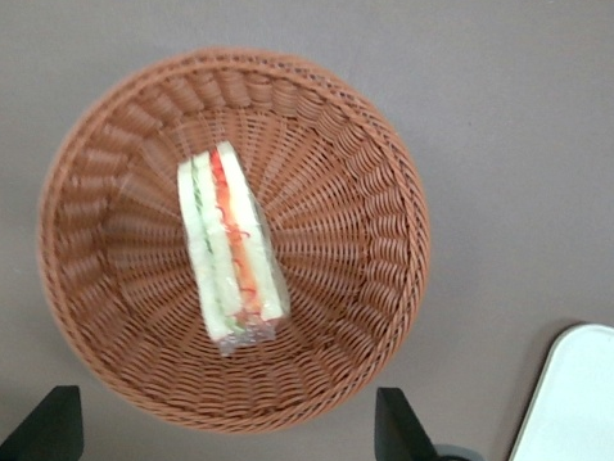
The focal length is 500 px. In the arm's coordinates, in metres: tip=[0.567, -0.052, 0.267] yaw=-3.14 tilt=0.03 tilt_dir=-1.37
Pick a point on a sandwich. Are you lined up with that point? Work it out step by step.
Sandwich: at (225, 252)
Where the gripper would land: (250, 288)
Gap right in the picture ≈ -0.016 m
Gap up in the picture ≈ 0.020 m
Picture right, in the arm's axes = (cos(yaw), sin(yaw)) = (cos(-3.14), sin(-3.14)) = (-1.000, -0.002)
Picture up, in the arm's axes = (-sin(yaw), cos(yaw)) = (0.002, -1.000)
Move = gap right × picture right + gap up × picture up = -0.016 × (-1.000, -0.002) + 0.020 × (0.002, -1.000) = (0.016, -0.020) m
New position = tip + move = (0.567, -0.052) + (0.016, -0.020) = (0.583, -0.072) m
Length of the move = √(0.016² + (-0.020)²) = 0.026 m
Lined up (within 0.02 m)? 0.026 ≥ 0.02, so no
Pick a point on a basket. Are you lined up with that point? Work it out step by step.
Basket: at (362, 307)
Where the gripper would land: (250, 288)
Gap right in the picture ≈ 0.089 m
Gap up in the picture ≈ -0.040 m
Picture right, in the arm's axes = (cos(yaw), sin(yaw)) = (cos(-3.14), sin(-3.14)) = (-1.000, -0.002)
Picture up, in the arm's axes = (-sin(yaw), cos(yaw)) = (0.002, -1.000)
Move = gap right × picture right + gap up × picture up = 0.089 × (-1.000, -0.002) + (-0.040) × (0.002, -1.000) = (-0.089, 0.040) m
New position = tip + move = (0.567, -0.052) + (-0.089, 0.040) = (0.478, -0.012) m
Length of the move = √((-0.089)² + 0.040²) = 0.098 m
Lined up (within 0.02 m)? 0.098 ≥ 0.02, so no
